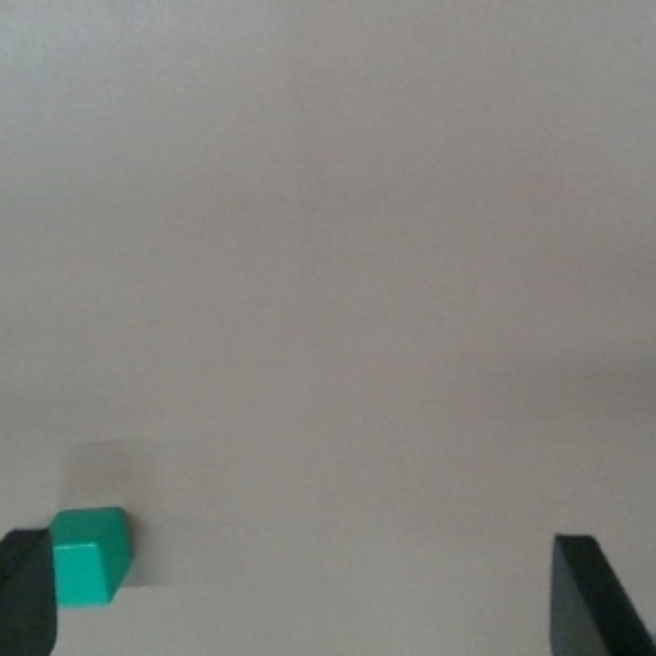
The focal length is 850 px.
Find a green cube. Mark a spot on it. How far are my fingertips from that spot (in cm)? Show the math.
Where the fingertips would meet: pixel (312, 556), depth ≈ 16.4 cm
Green cube: pixel (92, 554), depth ≈ 57.3 cm
Ahead = object depth - fingertip depth = 57.3 - 16.4 = 40.9 cm
Right of the fingertips ≈ -17.7 cm
Down from the fingertips ≈ 14.9 cm
Total distance = sqrt(ahead^2 + right^2 + down^2) = sqrt(40.9^2 + (-17.7)^2 + 14.9^2) = 47.0 cm
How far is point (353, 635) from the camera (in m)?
0.637
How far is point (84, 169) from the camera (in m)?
0.568
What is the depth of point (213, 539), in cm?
62.3
